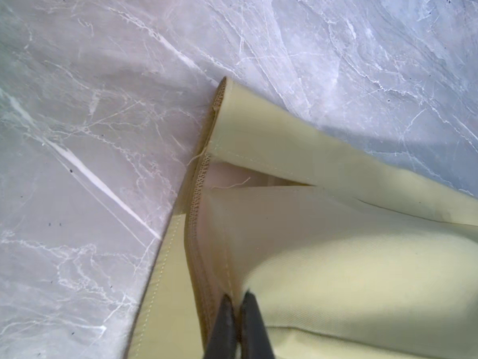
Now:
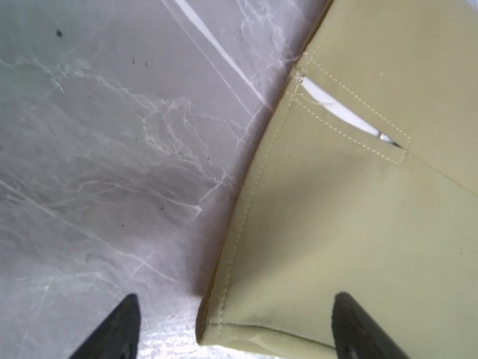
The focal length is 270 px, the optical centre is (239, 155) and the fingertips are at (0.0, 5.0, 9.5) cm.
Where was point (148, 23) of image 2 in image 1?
[62, 194]
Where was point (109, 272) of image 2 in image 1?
out of view
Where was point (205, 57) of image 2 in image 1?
[107, 210]
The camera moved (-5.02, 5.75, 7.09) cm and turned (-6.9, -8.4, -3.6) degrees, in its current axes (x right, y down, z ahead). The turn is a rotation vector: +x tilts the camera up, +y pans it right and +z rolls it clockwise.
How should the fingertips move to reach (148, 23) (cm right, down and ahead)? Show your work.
In image 1: (62, 194)
Lens distortion: small, but non-square pixels can throw off triangulation
Depth: about 13.8 cm
Right of the camera: about -4.7 cm
Down from the camera: about -6.3 cm
From the fingertips = (right, down, depth) - fingertips = (-4.7, -6.3, 13.8) - (0.0, 5.0, 9.5) = (-4.7, -11.3, 4.3) cm
If I closed now, would that point be between the fingertips? no
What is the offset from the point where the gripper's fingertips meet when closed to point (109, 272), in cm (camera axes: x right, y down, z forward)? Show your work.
In image 1: out of view, so can't triangulate
Depth: about 13.2 cm
Right of the camera: about -6.4 cm
Down from the camera: about 5.4 cm
From the fingertips = (right, down, depth) - fingertips = (-6.4, 5.4, 13.2) - (0.0, 5.0, 9.5) = (-6.4, 0.4, 3.7) cm
If I closed now, would that point be between the fingertips? no
